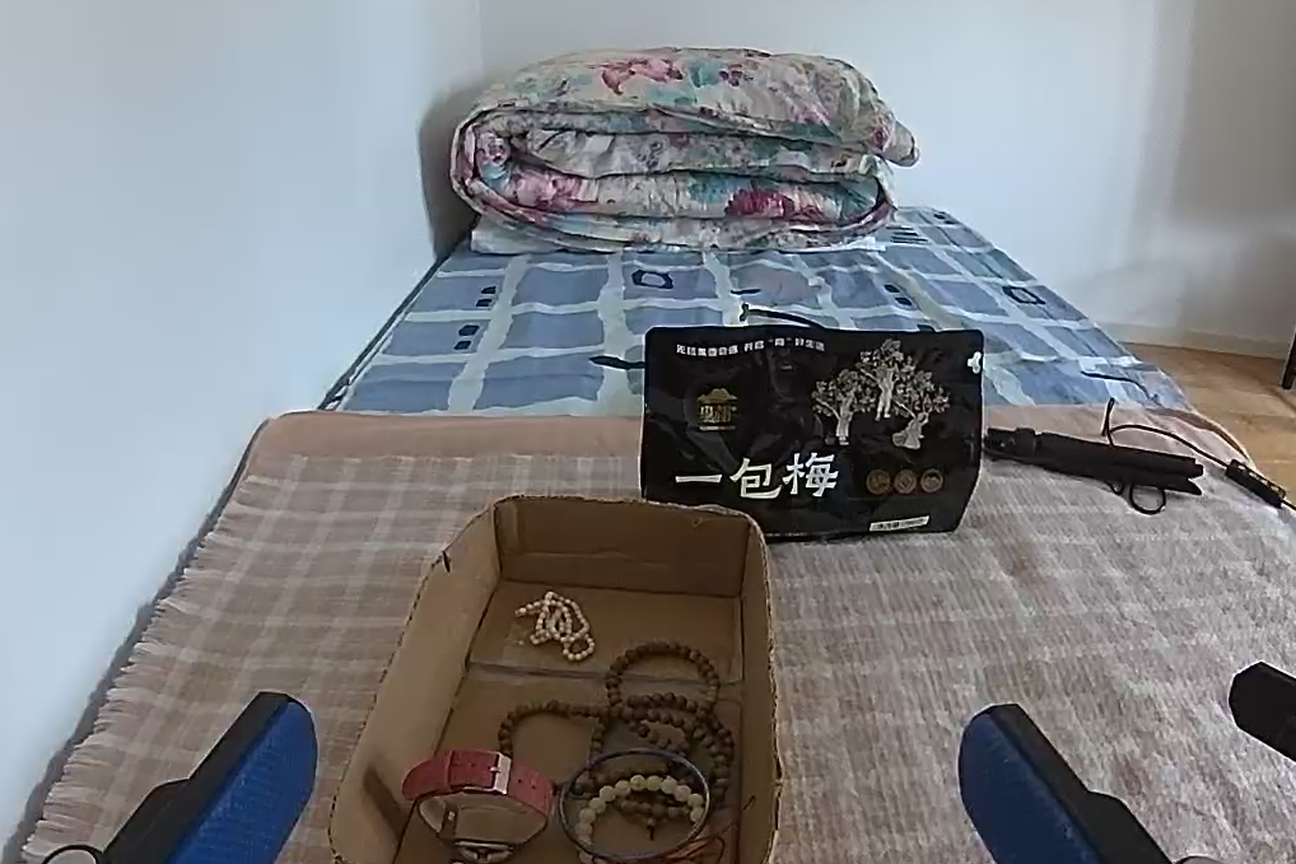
which farther the floral quilt or the cardboard box located at x=651, y=571	The floral quilt.
estimated width of the black snack bag	0.142 metres.
estimated 3D distance, the cardboard box located at x=651, y=571 to the floral quilt located at x=679, y=146	0.892 metres.
camera range to the black snack bag	0.511 metres.
